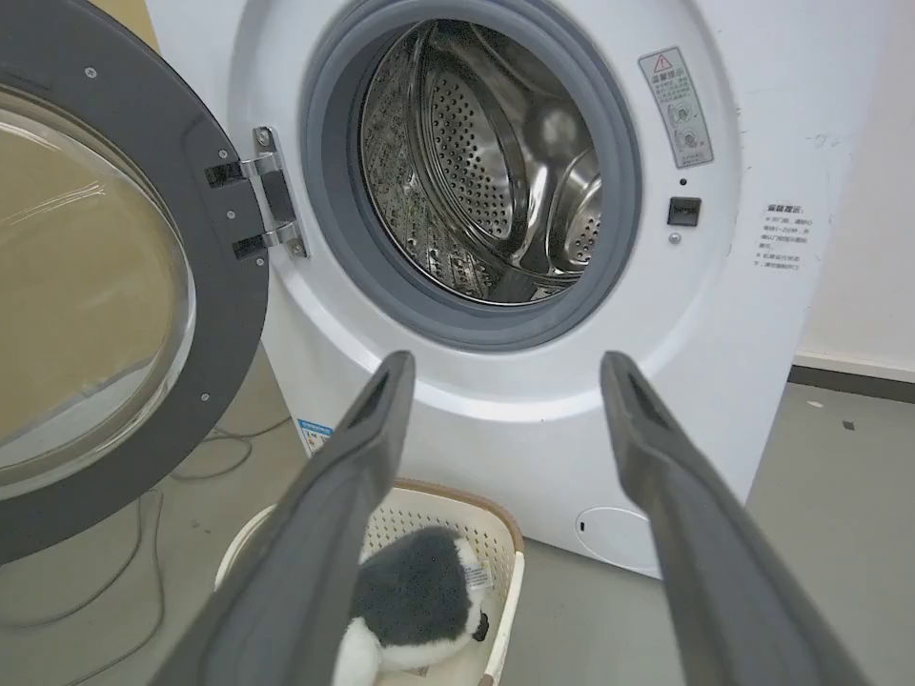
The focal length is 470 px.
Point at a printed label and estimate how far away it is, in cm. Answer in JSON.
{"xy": [663, 65], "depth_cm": 32.2}
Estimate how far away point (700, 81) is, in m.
0.318
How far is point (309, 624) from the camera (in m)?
0.062
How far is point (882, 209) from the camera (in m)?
0.723
